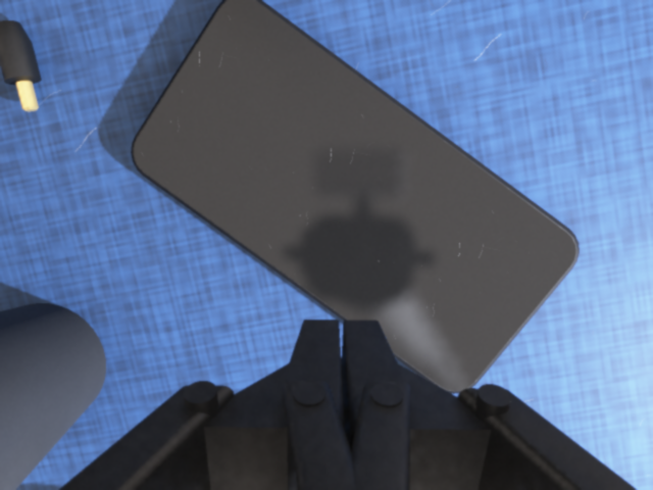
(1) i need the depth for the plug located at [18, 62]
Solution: ~18.1 centimetres
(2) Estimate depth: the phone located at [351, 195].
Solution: ~18.3 centimetres
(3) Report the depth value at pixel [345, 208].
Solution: ~18.4 centimetres
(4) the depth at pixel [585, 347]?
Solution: ~19.4 centimetres
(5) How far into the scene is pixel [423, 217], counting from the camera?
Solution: ~18.3 centimetres
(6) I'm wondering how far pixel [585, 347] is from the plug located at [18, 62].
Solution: ~23.7 centimetres
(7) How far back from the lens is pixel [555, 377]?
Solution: ~19.7 centimetres
